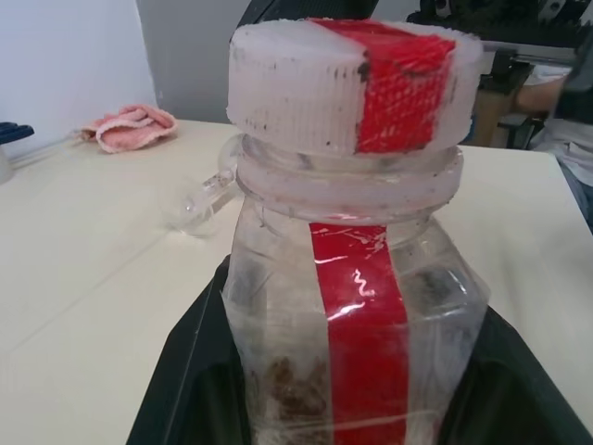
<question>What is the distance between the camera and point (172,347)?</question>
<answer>Roughly 6.1 cm from the viewpoint.</answer>
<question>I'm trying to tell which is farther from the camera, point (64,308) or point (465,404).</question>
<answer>Point (64,308) is farther.</answer>
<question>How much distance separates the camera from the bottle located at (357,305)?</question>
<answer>5.7 cm.</answer>
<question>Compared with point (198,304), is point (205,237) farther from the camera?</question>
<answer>Yes</answer>
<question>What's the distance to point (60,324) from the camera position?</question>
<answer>Maybe 26.6 cm.</answer>
